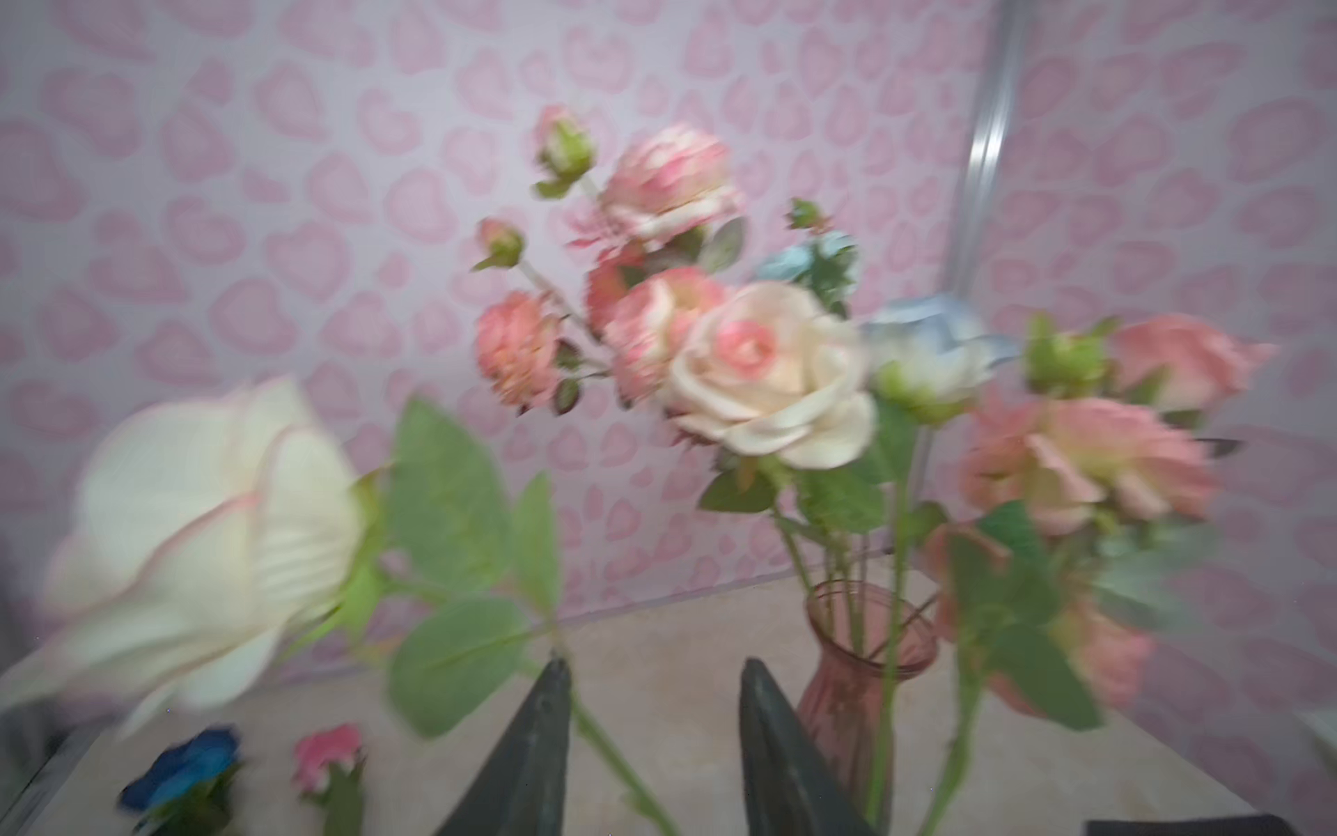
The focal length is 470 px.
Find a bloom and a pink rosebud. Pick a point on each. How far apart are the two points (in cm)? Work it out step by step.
Bloom: pixel (768, 370), depth ≈ 18.2 cm
Pink rosebud: pixel (517, 332), depth ≈ 29.1 cm
Difference across the image ≈ 13.3 cm
Depth difference = 29.1 − 18.2 = 10.9 cm
Straight-line distance = √(difference across the image² + depth difference²) = √(13.3² + 10.9²) = 17.2 cm
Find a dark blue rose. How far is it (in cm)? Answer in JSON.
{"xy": [202, 759], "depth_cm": 41.2}
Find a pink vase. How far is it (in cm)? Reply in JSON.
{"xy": [842, 698], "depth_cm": 37.4}
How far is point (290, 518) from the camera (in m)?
0.118
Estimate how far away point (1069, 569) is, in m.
0.183
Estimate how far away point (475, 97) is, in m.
0.499
